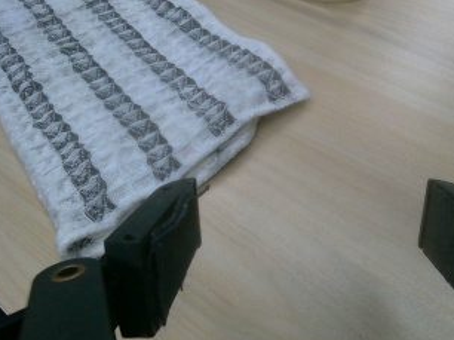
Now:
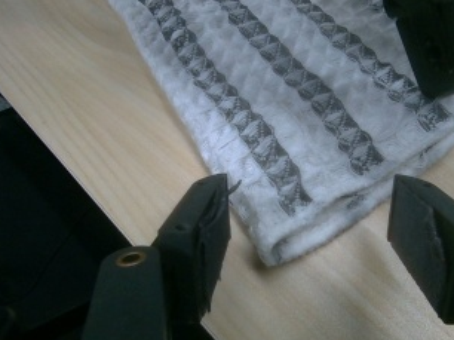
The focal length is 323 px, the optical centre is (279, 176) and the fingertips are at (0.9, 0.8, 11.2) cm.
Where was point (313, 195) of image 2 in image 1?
[117, 202]
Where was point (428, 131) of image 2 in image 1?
[217, 136]
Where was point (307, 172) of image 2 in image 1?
[114, 185]
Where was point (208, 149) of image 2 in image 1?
[34, 177]
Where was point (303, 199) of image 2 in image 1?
[110, 207]
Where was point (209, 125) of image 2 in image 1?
[38, 157]
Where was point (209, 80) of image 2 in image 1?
[48, 121]
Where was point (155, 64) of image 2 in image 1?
[1, 112]
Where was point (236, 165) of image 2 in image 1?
[52, 187]
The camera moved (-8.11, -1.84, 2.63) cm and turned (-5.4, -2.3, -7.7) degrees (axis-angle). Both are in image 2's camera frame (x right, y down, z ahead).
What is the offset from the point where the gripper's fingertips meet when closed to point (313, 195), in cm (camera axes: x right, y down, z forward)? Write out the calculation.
Match in image 1: (117, 202)
Lens distortion: small
Without the rotation = (117, 202) rotated by (5.4, 2.3, 7.7) degrees = (133, 151)
Parallax in x = 133 - 313 = -180 px
Pixels from centre = 133 - 279 = -146 px
Depth = (focal length * move right - pixels from centre * move ahead) / parallax = (323 * (-8.11) - (-146) * 2.63) / (-180) = (-2619.53 - (-383.98)) / (-180) = -2235.55 / (-180) = 12.4 cm
Right of the camera = (x - centre x) * depth / focal length = (313 - 279) * 12.4 / 323 = 1.3 cm
Down from the camera = (y - centre y) * depth / focal length = (195 - 176) * 12.4 / 323 = 0.7 cm
From the fingertips = (right, down, depth) - fingertips = (1.3, 0.7, 12.4) - (0.9, 0.8, 11.2) = (0.4, -0.1, 1.2) cm
Would the fingertips close on that exact spot? maybe
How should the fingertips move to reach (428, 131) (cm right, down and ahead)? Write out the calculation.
Match in image 1: (217, 136)
Lens distortion: small
Without the rotation = (217, 136) rotated by (5.4, 2.3, 7.7) degrees = (237, 98)
Parallax in x = 237 - 428 = -191 px
Pixels from centre = 237 - 279 = -42 px
Depth = (focal length * move right - pixels from centre * move ahead) / parallax = (323 * (-8.11) - (-42) * 2.63) / (-191) = (-2619.53 - (-110.46)) / (-191) = -2509.07 / (-191) = 13.1 cm
Right of the camera = (x - centre x) * depth / focal length = (428 - 279) * 13.1 / 323 = 6.0 cm
Down from the camera = (y - centre y) * depth / focal length = (131 - 176) * 13.1 / 323 = -1.8 cm
From the fingertips = (right, down, depth) - fingertips = (6.0, -1.8, 13.1) - (0.9, 0.8, 11.2) = (5.1, -2.6, 1.9) cm
Would the fingertips close on that exact spot? no
